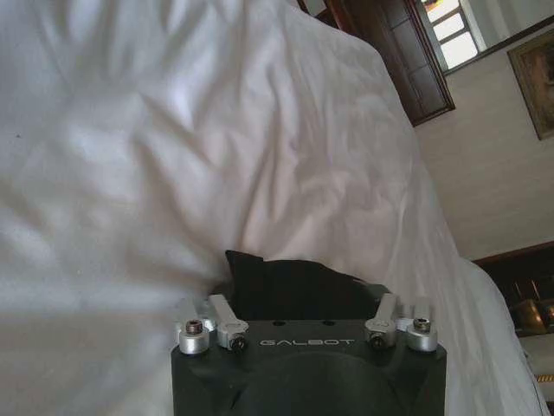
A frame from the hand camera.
Q1. Tell me which of the point at (297, 238) and the point at (508, 32) is more distant from the lens.
A1. the point at (508, 32)

Q2. Tell me which of the point at (164, 331) and the point at (171, 125) is more distant from the lens.
A2. the point at (171, 125)

Q3. Tell me which of the point at (155, 45) and the point at (99, 281) is more distant from the lens.
A3. the point at (155, 45)

Q4. Could you work out the distance between the point at (224, 68) and the point at (508, 32) in millimetres?
A4. 3367 mm

Q5. the camera and the point at (224, 68) less than 100 mm apart?
A5. no

